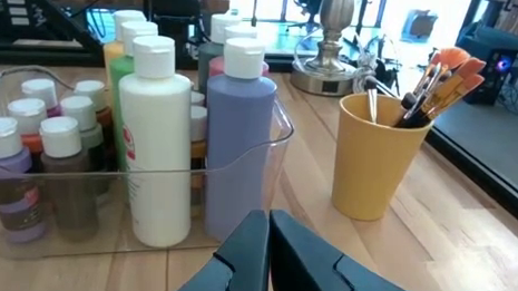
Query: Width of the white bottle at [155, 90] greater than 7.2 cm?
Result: no
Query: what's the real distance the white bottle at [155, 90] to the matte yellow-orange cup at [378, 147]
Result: roughly 18.7 cm
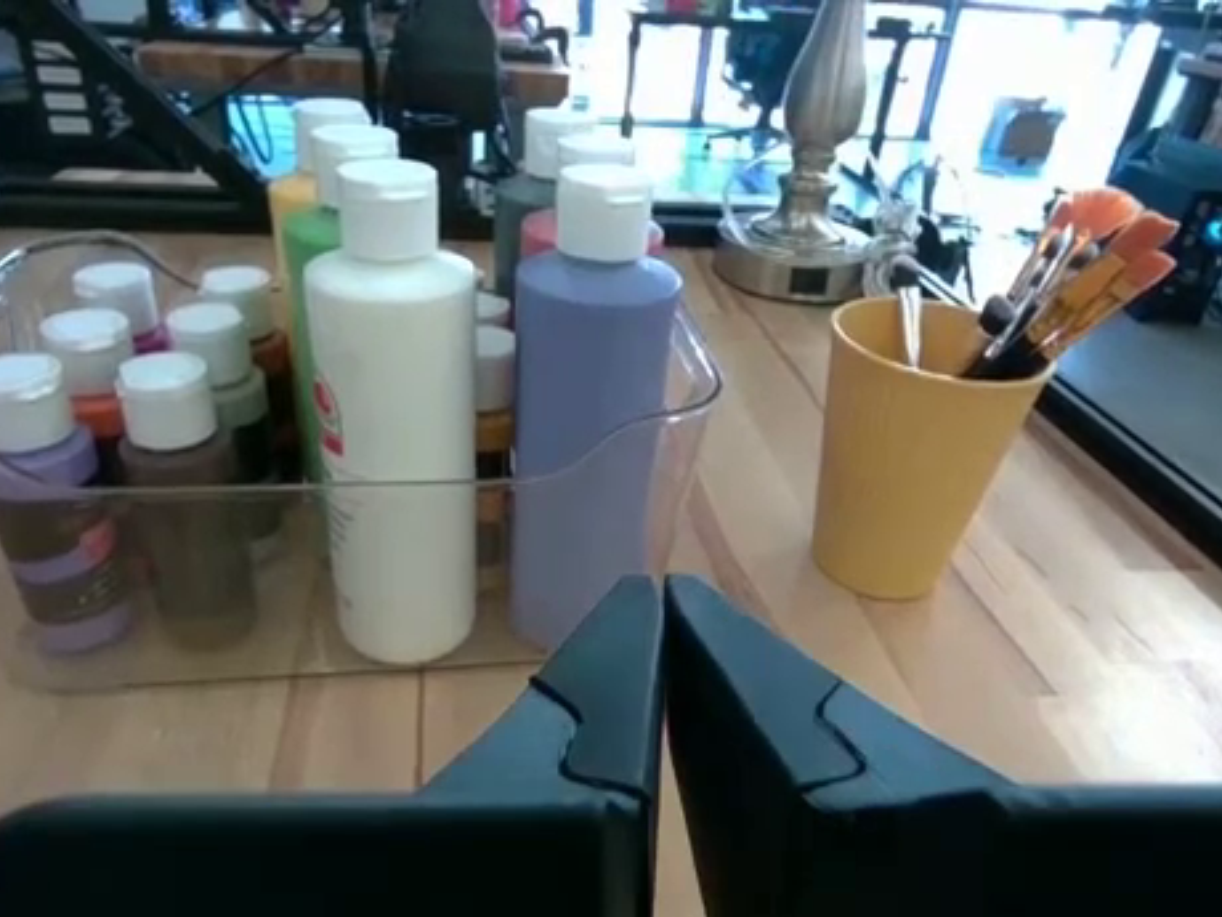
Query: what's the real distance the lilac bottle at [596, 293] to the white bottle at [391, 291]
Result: roughly 5.6 cm
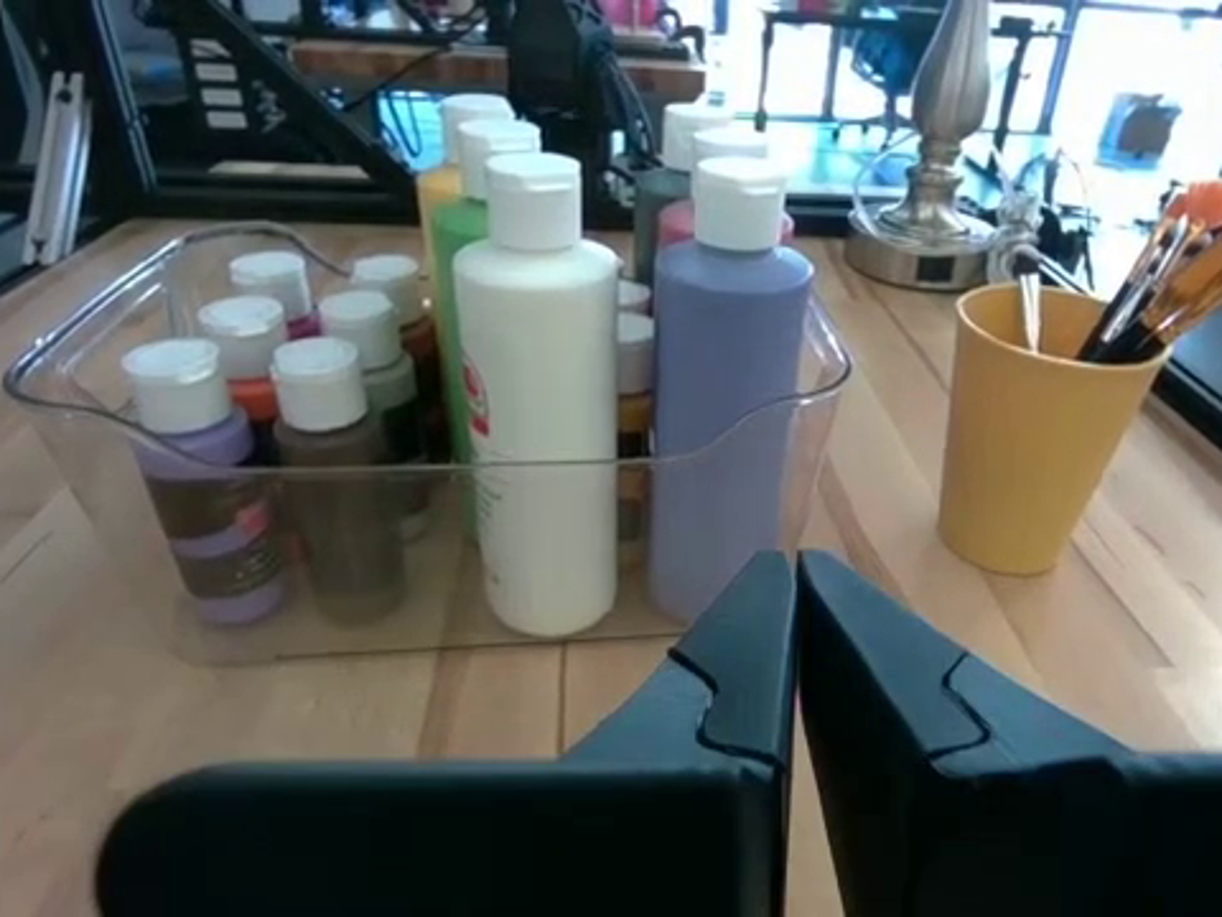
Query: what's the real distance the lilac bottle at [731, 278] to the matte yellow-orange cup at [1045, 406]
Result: roughly 13.3 cm
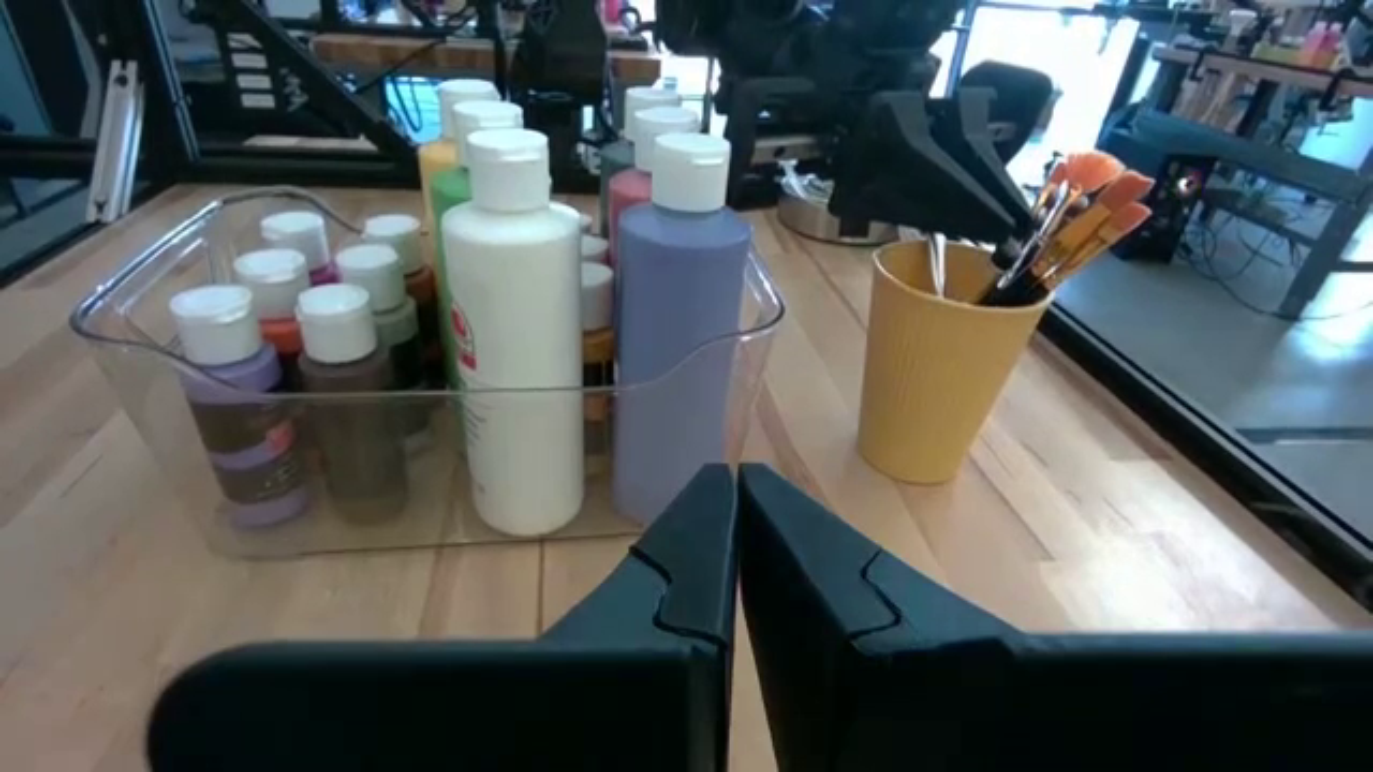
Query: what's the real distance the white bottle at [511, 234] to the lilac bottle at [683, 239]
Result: roughly 5.8 cm
